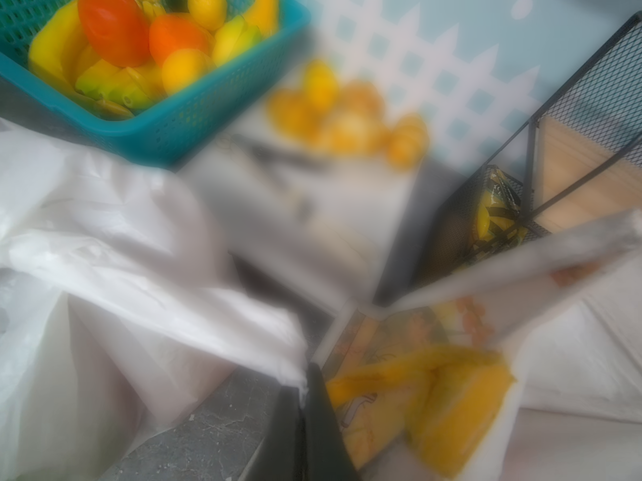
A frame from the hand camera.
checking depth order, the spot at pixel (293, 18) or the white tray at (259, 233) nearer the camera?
the white tray at (259, 233)
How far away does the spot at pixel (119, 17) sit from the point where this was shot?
11.5 in
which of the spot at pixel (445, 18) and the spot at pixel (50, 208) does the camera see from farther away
the spot at pixel (445, 18)
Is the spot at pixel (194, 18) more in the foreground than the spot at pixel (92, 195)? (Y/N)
N
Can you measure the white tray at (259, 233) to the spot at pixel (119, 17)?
11.4 in
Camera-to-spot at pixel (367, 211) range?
14.7 in
